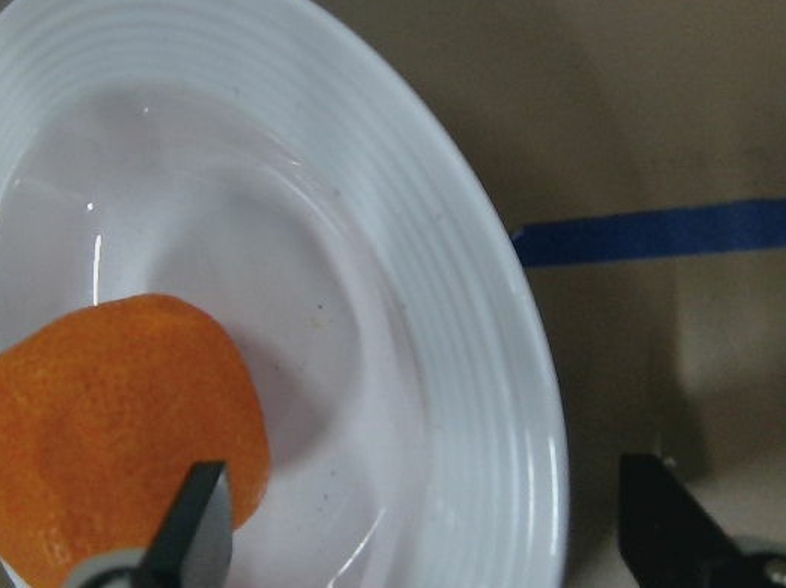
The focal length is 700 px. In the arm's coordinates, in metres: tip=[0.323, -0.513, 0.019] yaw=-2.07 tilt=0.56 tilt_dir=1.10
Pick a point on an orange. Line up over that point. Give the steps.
Orange: at (91, 421)
Spot straight below the gripper: (421, 483)
Error right in the image ≈ -0.061 m
Error up in the image ≈ 0.017 m
Image right, in the arm's axes = (cos(yaw), sin(yaw)) = (cos(-2.07), sin(-2.07)) = (-0.479, -0.878)
Image up, in the arm's axes = (-sin(yaw), cos(yaw)) = (0.878, -0.479)
Move = error right × image right + error up × image up = -0.061 × (-0.479, -0.878) + 0.017 × (0.878, -0.479) = (0.044, 0.045) m
New position = tip + move = (0.323, -0.513) + (0.044, 0.045) = (0.367, -0.468) m
Length of the move = √(0.044² + 0.045²) = 0.063 m
Lined up to begin with (within 0.02 m)? 0.063 ≥ 0.02, so no
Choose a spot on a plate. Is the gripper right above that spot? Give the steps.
Plate: at (162, 124)
Spot straight below the gripper: (421, 483)
Error right in the image ≈ -0.075 m
Error up in the image ≈ 0.084 m
Image right, in the arm's axes = (cos(yaw), sin(yaw)) = (cos(-2.07), sin(-2.07)) = (-0.479, -0.878)
Image up, in the arm's axes = (-sin(yaw), cos(yaw)) = (0.878, -0.479)
Move = error right × image right + error up × image up = -0.075 × (-0.479, -0.878) + 0.084 × (0.878, -0.479) = (0.110, 0.026) m
New position = tip + move = (0.323, -0.513) + (0.110, 0.026) = (0.433, -0.487) m
Length of the move = √(0.110² + 0.026²) = 0.113 m
Lined up (within 0.02 m)? 0.113 ≥ 0.02, so no
